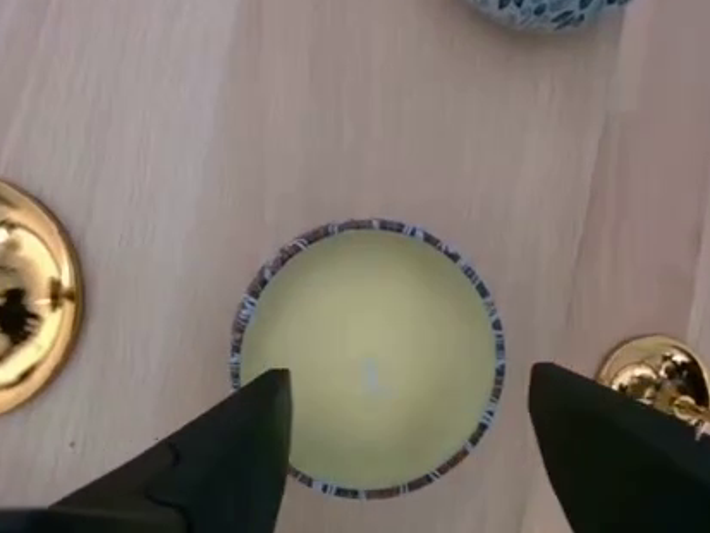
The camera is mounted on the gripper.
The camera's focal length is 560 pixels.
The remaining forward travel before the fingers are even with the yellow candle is 0.7 inches.
